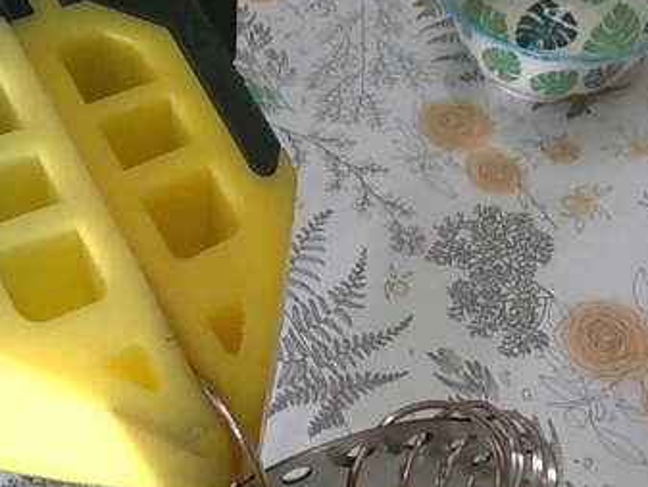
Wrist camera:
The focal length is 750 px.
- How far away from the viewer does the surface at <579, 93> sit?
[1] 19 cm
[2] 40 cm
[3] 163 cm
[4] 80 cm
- [2] 40 cm
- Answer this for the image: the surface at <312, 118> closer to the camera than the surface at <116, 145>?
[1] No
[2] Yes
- [1] No
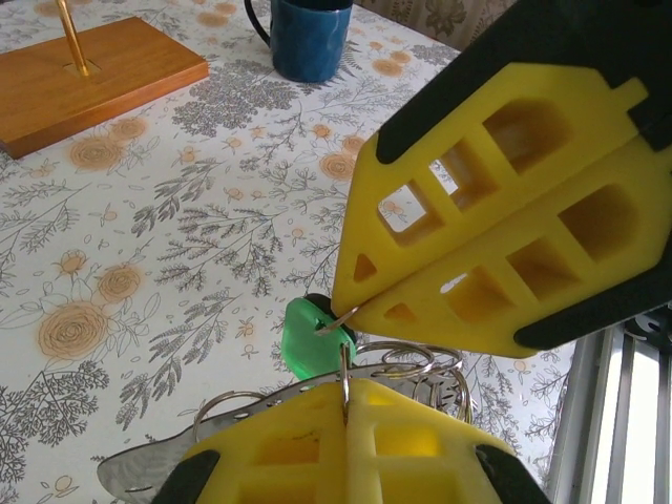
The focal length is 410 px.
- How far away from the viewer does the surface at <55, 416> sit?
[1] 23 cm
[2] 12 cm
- [1] 23 cm
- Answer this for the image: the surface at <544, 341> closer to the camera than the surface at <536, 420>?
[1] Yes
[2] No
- [1] Yes
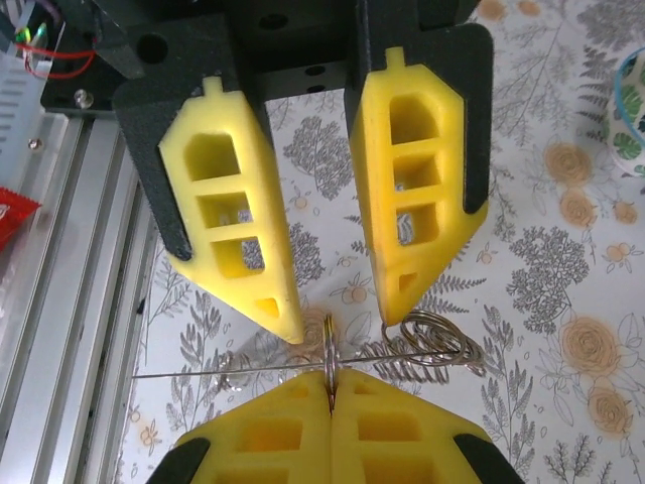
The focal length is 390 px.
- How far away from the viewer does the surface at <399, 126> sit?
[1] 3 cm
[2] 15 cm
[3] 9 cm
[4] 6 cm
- [3] 9 cm
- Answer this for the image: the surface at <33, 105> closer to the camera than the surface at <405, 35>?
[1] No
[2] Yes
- [1] No
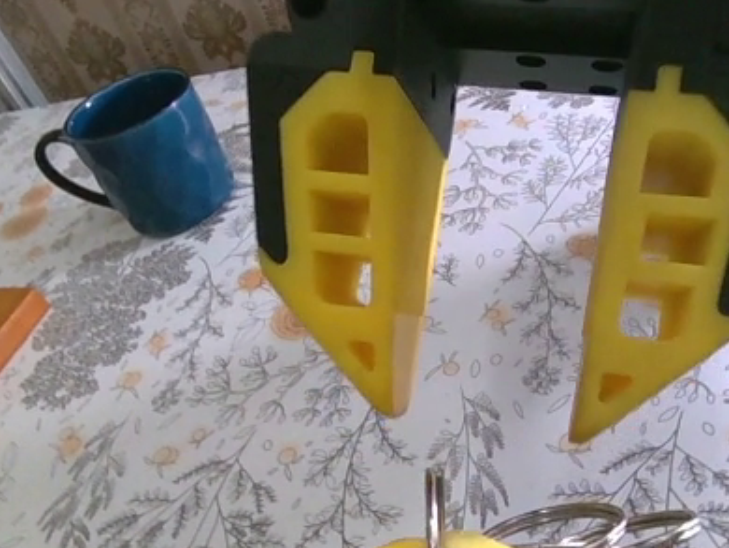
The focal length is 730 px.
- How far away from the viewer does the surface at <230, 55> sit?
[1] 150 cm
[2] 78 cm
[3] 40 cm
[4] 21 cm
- [2] 78 cm
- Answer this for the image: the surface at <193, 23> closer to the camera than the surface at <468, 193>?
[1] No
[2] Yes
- [1] No
